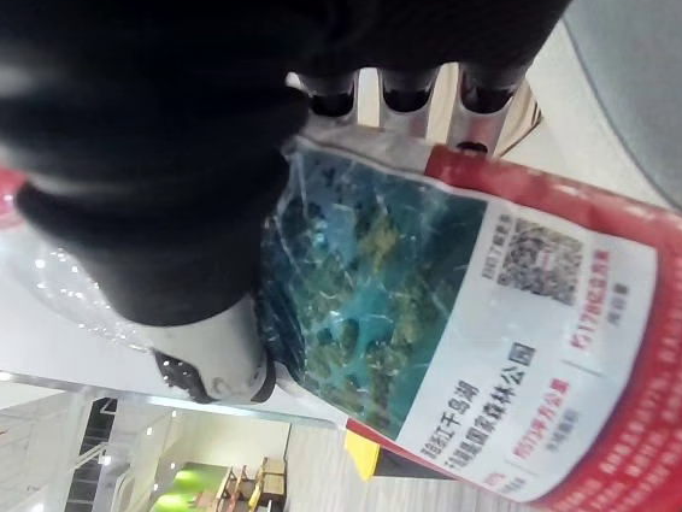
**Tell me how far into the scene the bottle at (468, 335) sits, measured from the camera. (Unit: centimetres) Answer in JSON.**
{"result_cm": 6.8}

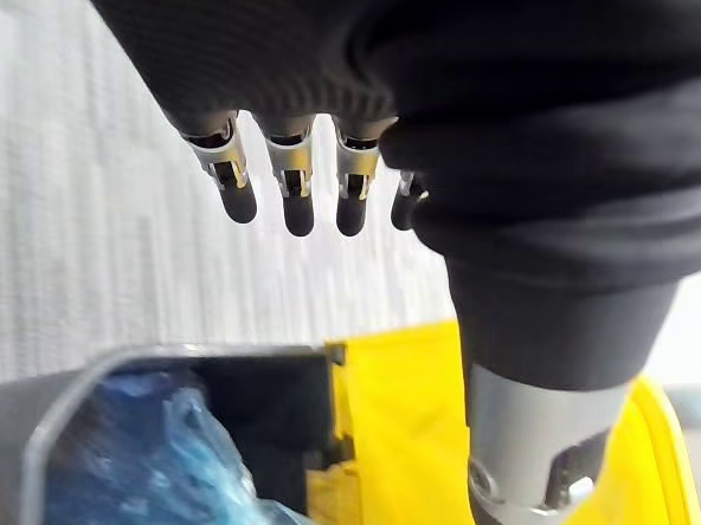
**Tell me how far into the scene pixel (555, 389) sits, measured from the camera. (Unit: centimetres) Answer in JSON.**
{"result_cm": 6.7}

